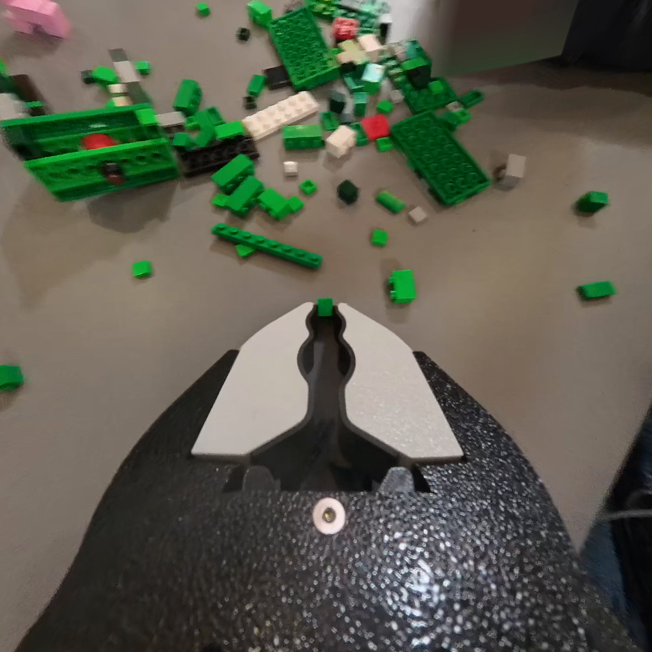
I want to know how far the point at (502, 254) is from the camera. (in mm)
157
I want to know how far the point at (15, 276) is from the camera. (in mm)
151
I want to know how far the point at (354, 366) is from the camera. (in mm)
89
